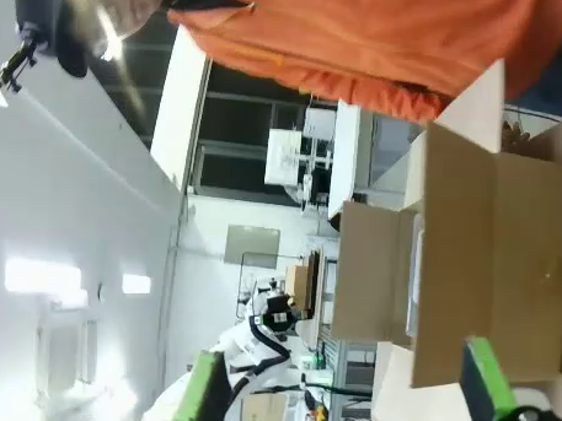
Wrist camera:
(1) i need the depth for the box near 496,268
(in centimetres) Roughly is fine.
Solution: Approx. 42 cm.
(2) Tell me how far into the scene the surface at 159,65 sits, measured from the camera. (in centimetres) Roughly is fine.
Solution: Approx. 545 cm.
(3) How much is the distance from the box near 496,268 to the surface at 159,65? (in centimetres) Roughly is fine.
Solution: Approx. 569 cm.
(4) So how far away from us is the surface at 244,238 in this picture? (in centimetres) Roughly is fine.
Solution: Approx. 560 cm.
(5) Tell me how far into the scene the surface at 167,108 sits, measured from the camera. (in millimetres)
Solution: Approx. 5382 mm.
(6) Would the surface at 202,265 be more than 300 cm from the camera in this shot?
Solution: Yes.
